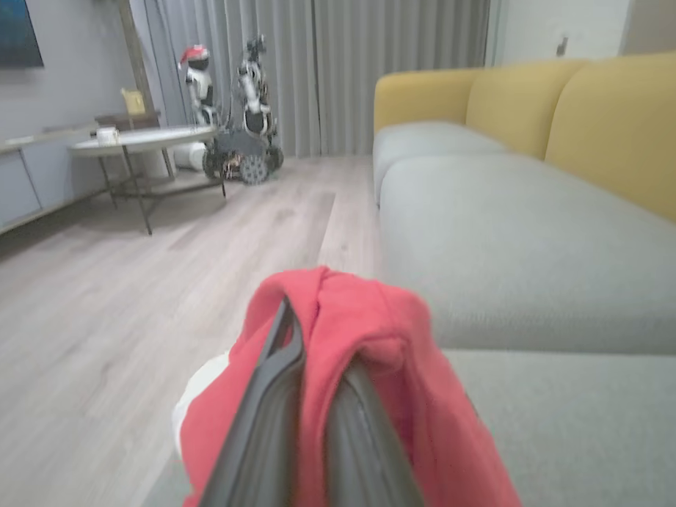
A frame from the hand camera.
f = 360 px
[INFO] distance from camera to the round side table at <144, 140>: 1.69 m
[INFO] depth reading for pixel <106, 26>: 2.64 m
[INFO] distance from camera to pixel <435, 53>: 3.21 m
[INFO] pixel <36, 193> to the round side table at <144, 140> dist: 0.65 m
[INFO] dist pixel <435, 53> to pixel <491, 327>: 3.32 m
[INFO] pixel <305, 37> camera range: 3.22 m
